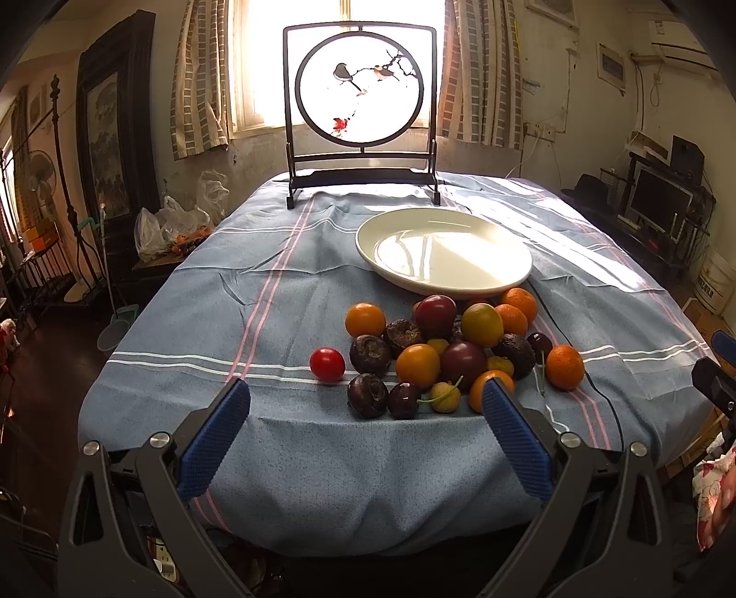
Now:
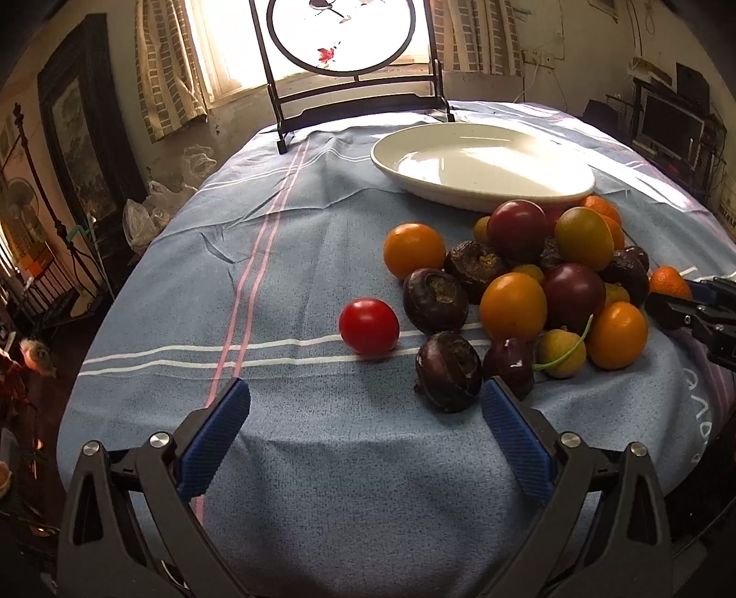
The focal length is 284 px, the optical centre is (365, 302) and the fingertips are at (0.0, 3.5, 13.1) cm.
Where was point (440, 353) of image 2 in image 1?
[360, 384]
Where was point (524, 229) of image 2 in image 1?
[439, 316]
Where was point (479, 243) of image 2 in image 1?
[410, 321]
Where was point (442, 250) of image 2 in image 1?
[383, 323]
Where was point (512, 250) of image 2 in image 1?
[429, 329]
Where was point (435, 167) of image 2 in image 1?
[404, 250]
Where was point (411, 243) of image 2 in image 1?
[363, 316]
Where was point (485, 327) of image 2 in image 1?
[397, 375]
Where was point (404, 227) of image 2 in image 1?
[362, 305]
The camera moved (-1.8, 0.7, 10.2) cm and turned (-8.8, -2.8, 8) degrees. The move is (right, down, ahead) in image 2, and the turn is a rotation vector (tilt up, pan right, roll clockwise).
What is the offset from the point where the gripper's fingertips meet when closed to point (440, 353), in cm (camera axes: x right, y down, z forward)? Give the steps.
In image 1: (360, 384)
Lens distortion: small
Corrected for the turn = (360, 384) rotated by (8.8, 2.8, -8) degrees = (382, 338)
Disparity in x = 382 − 440 = -58 px
Pixels from centre = 382 − 365 = 17 px
Depth = (focal length × move right − pixels from centre × move ahead) / disparity = (284 × (-1.8) − 17 × 10.2) / (-58) = (-511.2 − 173.4) / (-58) = -684.6 / (-58) = 11.8 cm
Right of the camera ≈ 3.3 cm
Down from the camera ≈ 2.2 cm
From the fingertips = (right, down, depth) − fingertips = (3.3, 2.2, 11.8) − (0.0, 3.5, 13.1) = (3.3, -1.3, -1.3) cm
Between the fingers? maybe
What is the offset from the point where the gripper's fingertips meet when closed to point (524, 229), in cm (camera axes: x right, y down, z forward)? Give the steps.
In image 1: (439, 316)
Lens distortion: too large to triangulate
Depth ≈ 14.7 cm
Right of the camera ≈ 9.5 cm
Down from the camera ≈ -4.4 cm
From the fingertips = (right, down, depth) − fingertips = (9.5, -4.4, 14.7) − (0.0, 3.5, 13.1) = (9.5, -7.9, 1.6) cm
Between the fingers? no
